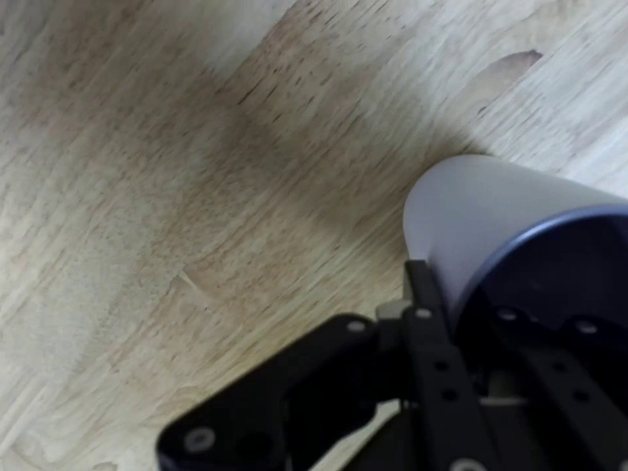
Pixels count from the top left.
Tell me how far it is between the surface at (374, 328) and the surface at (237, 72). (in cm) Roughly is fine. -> Approximately 18 cm.
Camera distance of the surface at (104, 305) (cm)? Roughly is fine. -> Approximately 31 cm.
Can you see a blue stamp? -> No.
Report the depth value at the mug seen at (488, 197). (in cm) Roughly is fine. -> Approximately 16 cm.
